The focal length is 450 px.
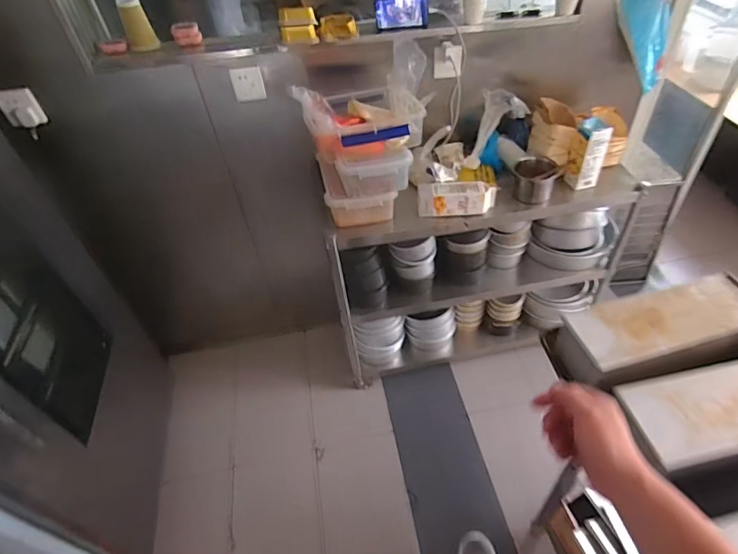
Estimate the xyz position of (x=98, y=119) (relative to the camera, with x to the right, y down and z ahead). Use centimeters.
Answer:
(-78.4, -46.0, 144.6)

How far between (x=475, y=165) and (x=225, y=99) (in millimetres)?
807

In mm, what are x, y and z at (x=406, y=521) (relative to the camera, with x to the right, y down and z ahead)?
(132, 846, 1507)

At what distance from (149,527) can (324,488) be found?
549 mm

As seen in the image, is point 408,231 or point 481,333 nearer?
point 408,231

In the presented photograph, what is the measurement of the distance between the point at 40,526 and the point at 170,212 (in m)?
1.058

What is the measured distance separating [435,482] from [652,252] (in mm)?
1683

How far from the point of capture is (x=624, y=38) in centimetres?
145.8

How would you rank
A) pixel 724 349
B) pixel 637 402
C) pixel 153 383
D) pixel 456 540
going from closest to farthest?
1. pixel 637 402
2. pixel 724 349
3. pixel 456 540
4. pixel 153 383

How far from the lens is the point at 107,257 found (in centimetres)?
176.5

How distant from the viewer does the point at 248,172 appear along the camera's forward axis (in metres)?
1.658

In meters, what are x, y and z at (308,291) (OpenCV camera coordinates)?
(-0.263, 0.067, 2.067)

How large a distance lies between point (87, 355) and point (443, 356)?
1275mm

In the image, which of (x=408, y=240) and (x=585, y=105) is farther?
(x=585, y=105)

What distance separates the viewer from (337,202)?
1.342 m

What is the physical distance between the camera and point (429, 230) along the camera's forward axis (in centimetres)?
150.7

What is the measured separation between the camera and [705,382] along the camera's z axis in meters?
0.729

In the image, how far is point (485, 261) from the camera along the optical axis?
1.670 m

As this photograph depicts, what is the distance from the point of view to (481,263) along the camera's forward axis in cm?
166.3

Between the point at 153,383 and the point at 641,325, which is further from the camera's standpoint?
the point at 153,383

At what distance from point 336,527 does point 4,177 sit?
1.348 metres

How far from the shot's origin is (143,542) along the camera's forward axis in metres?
1.381

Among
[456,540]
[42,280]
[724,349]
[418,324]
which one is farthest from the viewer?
[418,324]
